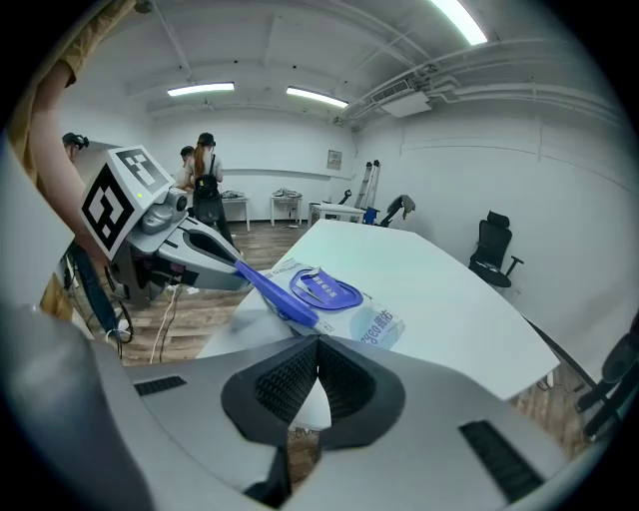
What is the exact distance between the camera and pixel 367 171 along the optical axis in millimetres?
3589

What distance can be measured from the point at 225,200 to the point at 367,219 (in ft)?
9.896

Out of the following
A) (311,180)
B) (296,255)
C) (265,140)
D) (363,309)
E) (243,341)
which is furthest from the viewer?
(311,180)

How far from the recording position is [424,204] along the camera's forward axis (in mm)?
2447

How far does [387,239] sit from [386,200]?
3.278 meters

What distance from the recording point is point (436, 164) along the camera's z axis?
6.698ft

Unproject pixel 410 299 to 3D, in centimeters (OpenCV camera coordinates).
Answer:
(18.0, 8.0, 26.4)

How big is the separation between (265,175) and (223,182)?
1.105 metres

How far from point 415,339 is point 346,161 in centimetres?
509.8

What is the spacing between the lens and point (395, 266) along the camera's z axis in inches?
15.33

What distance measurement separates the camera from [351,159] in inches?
162.90

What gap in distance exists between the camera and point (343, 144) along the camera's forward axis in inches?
151.24

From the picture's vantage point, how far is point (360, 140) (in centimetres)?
377.9

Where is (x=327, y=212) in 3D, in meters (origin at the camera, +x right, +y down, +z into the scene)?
(0.097, -0.544, 1.680)

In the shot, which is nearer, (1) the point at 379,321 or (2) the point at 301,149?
(1) the point at 379,321

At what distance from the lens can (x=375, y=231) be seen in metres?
0.773

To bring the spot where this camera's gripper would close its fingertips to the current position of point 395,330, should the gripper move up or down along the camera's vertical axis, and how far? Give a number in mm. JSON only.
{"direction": "down", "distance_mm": 40}

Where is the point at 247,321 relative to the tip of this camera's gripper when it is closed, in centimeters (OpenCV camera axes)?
(-8.9, 3.0, 7.2)

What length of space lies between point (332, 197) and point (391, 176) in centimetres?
190.1

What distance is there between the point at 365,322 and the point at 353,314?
0.056 feet

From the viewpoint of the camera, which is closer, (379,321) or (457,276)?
(379,321)

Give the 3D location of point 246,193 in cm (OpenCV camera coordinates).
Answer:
(-194.7, -175.4, 354.8)

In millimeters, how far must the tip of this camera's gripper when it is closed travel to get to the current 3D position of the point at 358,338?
70

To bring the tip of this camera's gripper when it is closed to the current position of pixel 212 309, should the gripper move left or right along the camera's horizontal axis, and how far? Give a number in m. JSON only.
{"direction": "left", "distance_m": 0.905}

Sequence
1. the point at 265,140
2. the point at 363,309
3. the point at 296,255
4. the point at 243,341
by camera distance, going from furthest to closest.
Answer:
the point at 265,140, the point at 296,255, the point at 363,309, the point at 243,341

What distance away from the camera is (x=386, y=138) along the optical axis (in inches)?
115.84

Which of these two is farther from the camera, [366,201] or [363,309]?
[366,201]
